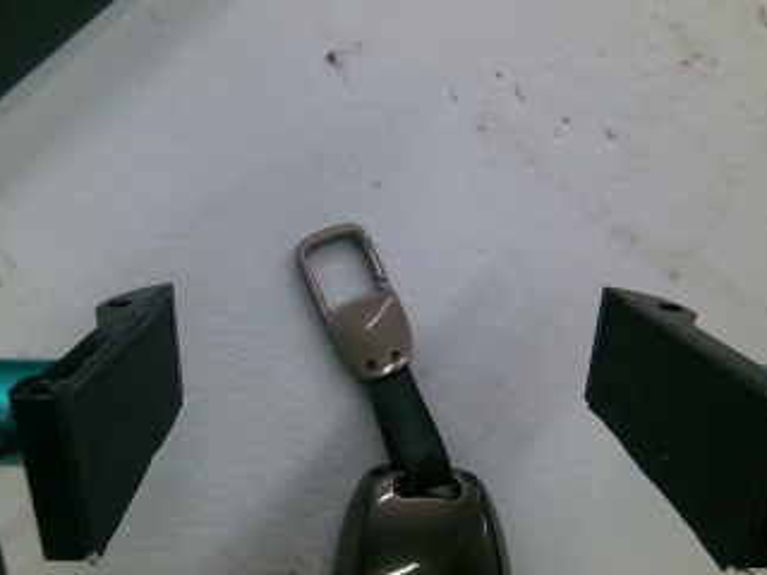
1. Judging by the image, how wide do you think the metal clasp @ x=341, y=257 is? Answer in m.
0.020
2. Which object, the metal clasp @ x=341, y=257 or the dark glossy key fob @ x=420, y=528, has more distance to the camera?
metal clasp
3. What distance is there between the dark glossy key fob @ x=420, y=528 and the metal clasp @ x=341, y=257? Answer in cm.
7.1
